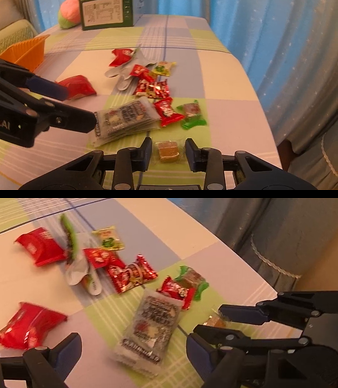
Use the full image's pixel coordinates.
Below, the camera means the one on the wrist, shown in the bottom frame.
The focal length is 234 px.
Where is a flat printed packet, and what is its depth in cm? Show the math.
Location: (150, 329)
Opposite edges: (129, 326), (169, 340)
Size in pixels = sqrt((169 - 129)^2 + (340 - 326)^2) = 42 px
Real size: about 3.7 cm
Depth = focal length * real size / size in pixels = 234 * 3.7 / 42 = 20.6 cm
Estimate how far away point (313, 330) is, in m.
0.14
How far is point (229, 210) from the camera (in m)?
1.07
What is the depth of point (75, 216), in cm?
33.6
